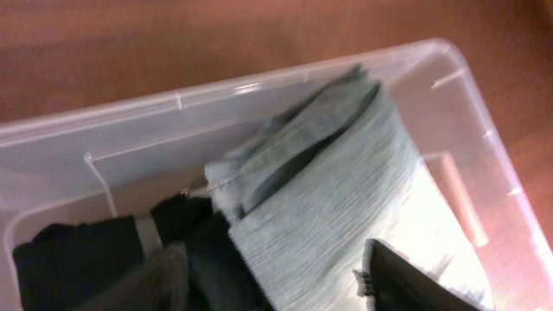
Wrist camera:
sideways move to the container @ 95,161 (mm; count right as positive): -116
gripper approach distance the container @ 95,161 (mm): 88
